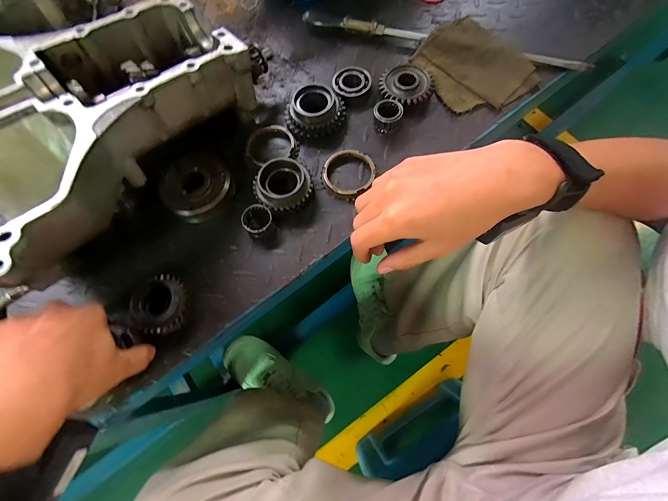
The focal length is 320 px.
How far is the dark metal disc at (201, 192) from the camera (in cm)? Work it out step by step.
Edges: (222, 162), (172, 212)
Actual span ≈ 8.3 cm
Apparent span = √((222 − 172)² + (212 − 162)²) = 71 px
Distance = focal length × actual span ÷ apparent span = 320 × 8.3 ÷ 71 = 37.4 cm
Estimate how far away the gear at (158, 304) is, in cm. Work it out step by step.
Edges: (160, 274), (160, 336)
Actual span ≈ 6.2 cm
Apparent span = 336 − 274 = 62 px
Distance = focal length × actual span ÷ apparent span = 320 × 6.2 ÷ 62 = 32.0 cm
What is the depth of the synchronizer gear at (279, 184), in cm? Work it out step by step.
Edges: (253, 186), (313, 186)
Actual span ≈ 6.8 cm
Apparent span = 313 − 253 = 60 px
Distance = focal length × actual span ÷ apparent span = 320 × 6.8 ÷ 60 = 36.3 cm
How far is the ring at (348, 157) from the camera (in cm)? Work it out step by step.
Edges: (321, 175), (376, 175)
Actual span ≈ 6.5 cm
Apparent span = 376 − 321 = 55 px
Distance = focal length × actual span ÷ apparent span = 320 × 6.5 ÷ 55 = 37.8 cm
